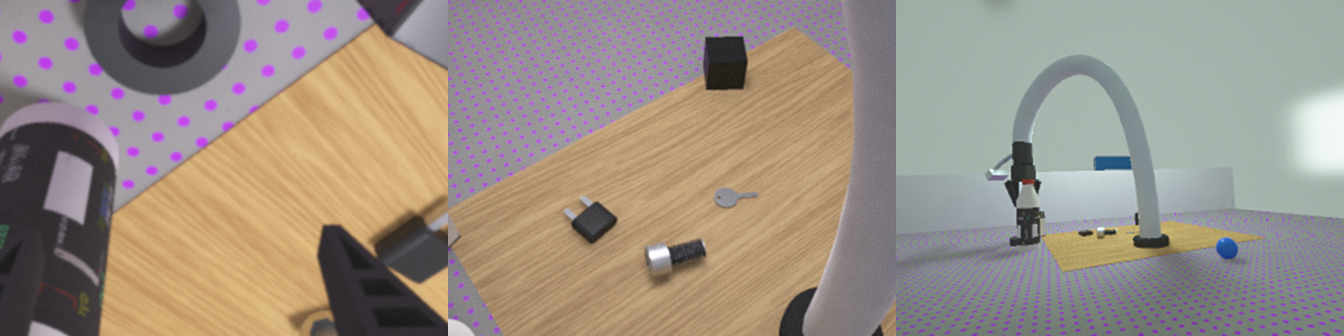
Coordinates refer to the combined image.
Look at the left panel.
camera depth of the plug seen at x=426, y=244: 27.2 cm
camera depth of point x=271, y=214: 26.9 cm
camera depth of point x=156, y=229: 26.8 cm
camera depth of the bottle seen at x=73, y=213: 17.2 cm
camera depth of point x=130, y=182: 24.7 cm
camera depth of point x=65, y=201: 17.3 cm
